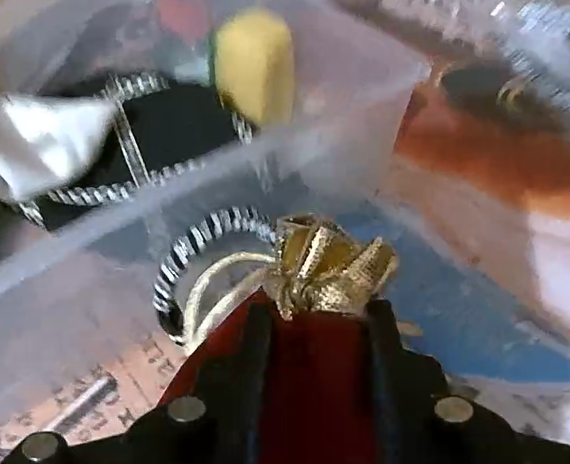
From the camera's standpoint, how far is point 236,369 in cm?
9.7

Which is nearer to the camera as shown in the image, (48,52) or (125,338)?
(125,338)

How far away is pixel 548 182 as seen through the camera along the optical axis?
23.2 centimetres

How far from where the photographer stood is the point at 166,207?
12.9 cm

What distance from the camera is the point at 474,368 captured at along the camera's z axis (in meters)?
0.170

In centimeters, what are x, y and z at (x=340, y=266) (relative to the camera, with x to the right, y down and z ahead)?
(1.3, 0.8, 11.7)

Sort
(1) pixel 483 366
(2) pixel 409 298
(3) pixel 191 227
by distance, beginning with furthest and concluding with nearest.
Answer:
(2) pixel 409 298
(1) pixel 483 366
(3) pixel 191 227

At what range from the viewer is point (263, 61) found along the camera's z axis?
20.2cm

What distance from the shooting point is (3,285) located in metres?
0.105

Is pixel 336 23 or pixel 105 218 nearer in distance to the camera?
pixel 105 218

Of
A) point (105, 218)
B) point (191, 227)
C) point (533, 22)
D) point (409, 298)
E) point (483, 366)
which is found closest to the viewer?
point (533, 22)

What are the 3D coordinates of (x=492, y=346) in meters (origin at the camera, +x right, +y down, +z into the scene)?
(0.080, 0.046, 0.175)

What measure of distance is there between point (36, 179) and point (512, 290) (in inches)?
7.64

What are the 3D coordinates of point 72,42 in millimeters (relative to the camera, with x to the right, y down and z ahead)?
(-123, -105, 245)

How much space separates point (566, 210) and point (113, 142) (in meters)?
0.216

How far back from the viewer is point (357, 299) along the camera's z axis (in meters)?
0.115

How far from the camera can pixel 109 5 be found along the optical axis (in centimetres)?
24.0

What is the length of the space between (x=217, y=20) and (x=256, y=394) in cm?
24.8

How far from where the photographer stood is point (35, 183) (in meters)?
0.163

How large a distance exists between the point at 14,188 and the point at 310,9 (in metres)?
0.150

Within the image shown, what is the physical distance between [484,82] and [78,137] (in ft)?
0.842

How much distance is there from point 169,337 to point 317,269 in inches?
3.26

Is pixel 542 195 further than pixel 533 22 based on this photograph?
Yes
